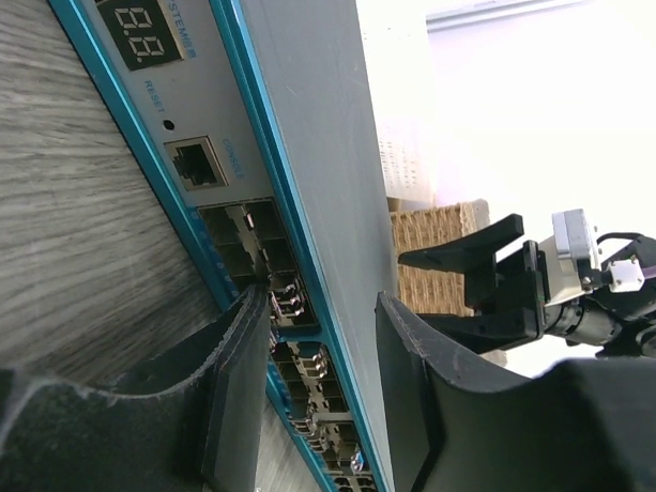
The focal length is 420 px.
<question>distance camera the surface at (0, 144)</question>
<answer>The camera is 8.2 cm from the surface at (0, 144).</answer>
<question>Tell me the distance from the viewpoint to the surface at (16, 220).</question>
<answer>8.4 cm.</answer>
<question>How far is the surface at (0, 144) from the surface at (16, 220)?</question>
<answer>Best guess: 1.5 cm.</answer>
